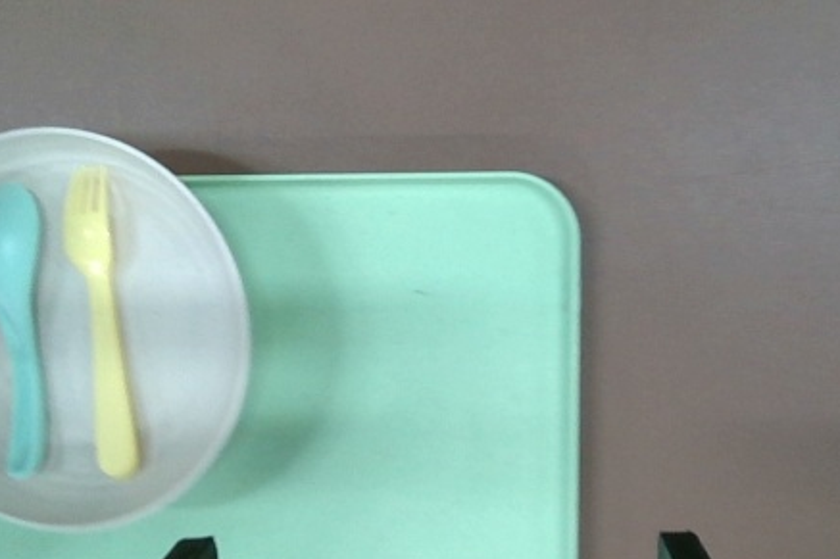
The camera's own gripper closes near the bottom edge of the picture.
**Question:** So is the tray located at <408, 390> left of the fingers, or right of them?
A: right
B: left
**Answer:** B

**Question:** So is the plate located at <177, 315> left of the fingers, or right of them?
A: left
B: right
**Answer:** A

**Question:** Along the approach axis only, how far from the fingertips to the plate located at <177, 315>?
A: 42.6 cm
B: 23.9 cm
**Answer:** B

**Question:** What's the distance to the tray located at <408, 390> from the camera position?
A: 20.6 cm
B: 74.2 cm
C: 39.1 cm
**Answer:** C

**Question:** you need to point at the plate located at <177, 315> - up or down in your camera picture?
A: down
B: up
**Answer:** B

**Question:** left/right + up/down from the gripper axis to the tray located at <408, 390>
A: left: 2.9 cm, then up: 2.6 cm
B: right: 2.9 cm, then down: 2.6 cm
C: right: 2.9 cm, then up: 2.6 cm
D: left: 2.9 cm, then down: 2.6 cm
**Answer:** D

